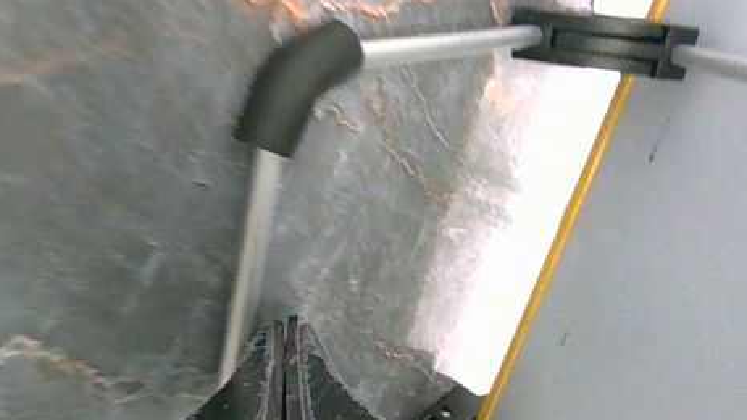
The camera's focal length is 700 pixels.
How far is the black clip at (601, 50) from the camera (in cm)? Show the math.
True size ≈ 1.2 cm
Endpoints: (599, 68), (606, 17)
Size in pixels = √((606 - 599)² + (68 - 17)²) = 51 px
Depth = focal length × true size / size in pixels = 700 × 1.2 / 51 = 16.5 cm
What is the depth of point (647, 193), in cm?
18.9
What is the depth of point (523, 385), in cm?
24.5
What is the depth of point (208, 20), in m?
0.099
